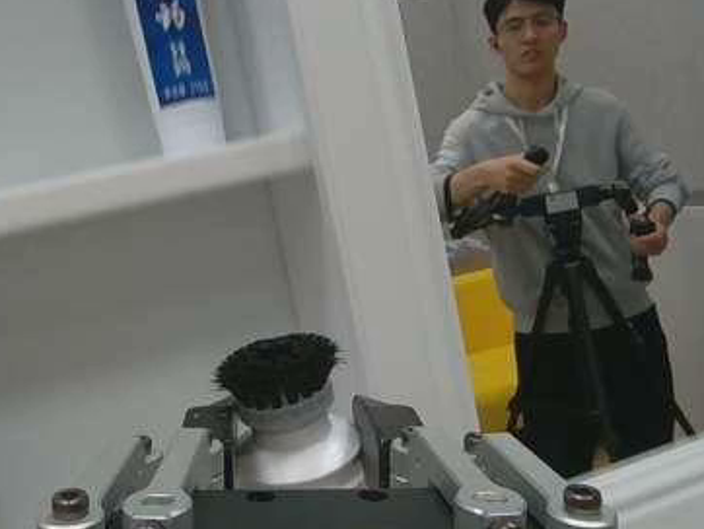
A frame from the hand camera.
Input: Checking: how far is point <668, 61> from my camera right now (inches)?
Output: Depth: 87.5 inches.
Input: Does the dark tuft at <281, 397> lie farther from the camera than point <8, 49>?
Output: No
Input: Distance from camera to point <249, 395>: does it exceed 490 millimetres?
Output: No
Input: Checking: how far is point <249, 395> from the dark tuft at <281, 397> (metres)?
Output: Close to 0.008 metres.
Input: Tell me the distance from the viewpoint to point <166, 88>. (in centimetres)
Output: About 35.9 centimetres from the camera.
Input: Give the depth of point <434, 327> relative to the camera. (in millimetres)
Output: Point <434, 327> sits about 343 millimetres away.
